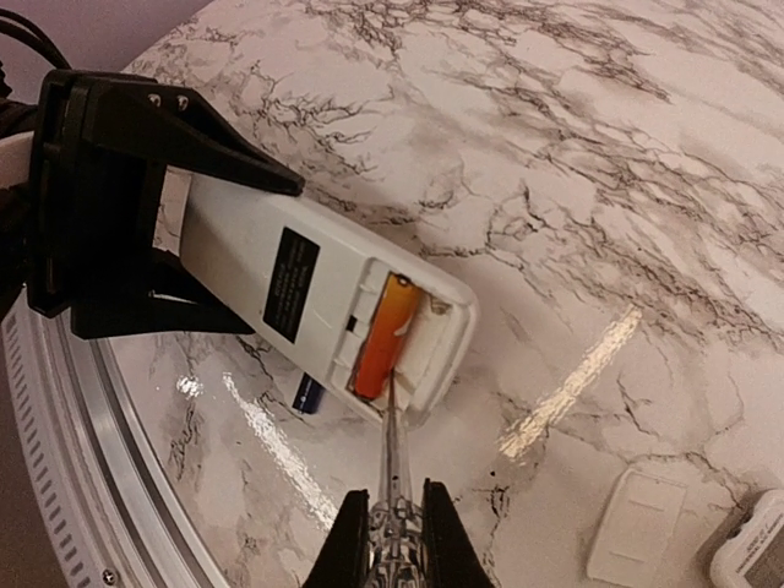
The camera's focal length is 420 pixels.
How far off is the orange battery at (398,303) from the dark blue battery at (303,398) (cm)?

Roughly 9.0 cm.

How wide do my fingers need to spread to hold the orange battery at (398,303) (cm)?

1.0 cm or so.

